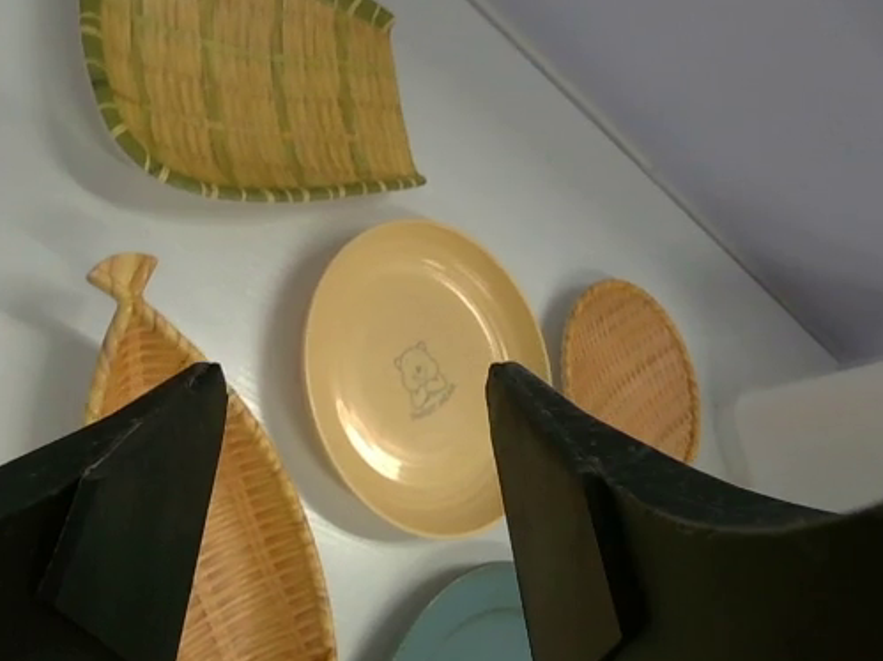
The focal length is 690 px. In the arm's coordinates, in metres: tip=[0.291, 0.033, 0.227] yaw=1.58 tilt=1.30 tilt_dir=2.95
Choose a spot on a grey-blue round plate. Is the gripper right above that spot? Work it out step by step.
Grey-blue round plate: pixel (464, 660)
Where the gripper would land: (91, 466)
Offset right in the image ≈ 0.223 m
Offset up in the image ≈ -0.099 m
Image right, in the arm's axes = (cos(yaw), sin(yaw)) = (cos(1.58), sin(1.58)) = (-0.009, 1.000)
Image up, in the arm's axes = (-sin(yaw), cos(yaw)) = (-1.000, -0.009)
Move = offset right * image right + offset up * image up = 0.223 * (-0.009, 1.000) + (-0.099) * (-1.000, -0.009) = (0.097, 0.224) m
Target = tip + move = (0.291, 0.033) + (0.097, 0.224) = (0.388, 0.257) m
Length of the move = sqrt(0.097^2 + 0.224^2) = 0.244 m
Lined up (within 0.02 m)? 0.244 >= 0.02, so no
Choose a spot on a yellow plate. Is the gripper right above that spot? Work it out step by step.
Yellow plate: pixel (413, 317)
Where the gripper would land: (91, 466)
Offset right in the image ≈ 0.186 m
Offset up in the image ≈ 0.106 m
Image right, in the arm's axes = (cos(yaw), sin(yaw)) = (cos(1.58), sin(1.58)) = (-0.009, 1.000)
Image up, in the arm's axes = (-sin(yaw), cos(yaw)) = (-1.000, -0.009)
Move = offset right * image right + offset up * image up = 0.186 * (-0.009, 1.000) + 0.106 * (-1.000, -0.009) = (-0.108, 0.185) m
Target = tip + move = (0.291, 0.033) + (-0.108, 0.185) = (0.183, 0.218) m
Length of the move = sqrt((-0.108)^2 + 0.185^2) = 0.214 m
Lined up (within 0.02 m)? 0.214 >= 0.02, so no
